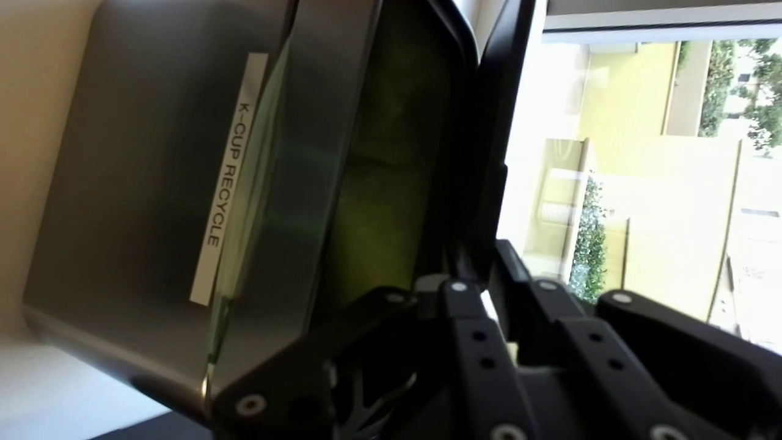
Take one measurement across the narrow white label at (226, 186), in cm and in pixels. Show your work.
Actual size ≈ 12.3 cm
Edge pixels: (198, 303), (258, 53)
Apparent size = √((258 - 198)² + (303 - 53)²) = 257 px
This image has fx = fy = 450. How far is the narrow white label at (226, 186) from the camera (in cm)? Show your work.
Distance from the camera = focal length × actual size / apparent size = 450 × 12.3 / 257 = 21.5 cm
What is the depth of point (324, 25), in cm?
20.0
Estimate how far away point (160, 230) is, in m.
0.233
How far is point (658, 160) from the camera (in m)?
2.509
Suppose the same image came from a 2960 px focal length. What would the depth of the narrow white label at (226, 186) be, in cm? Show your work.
Distance from the camera = focal length × actual size / apparent size = 2960 × 12.3 / 257 = 141.7 cm
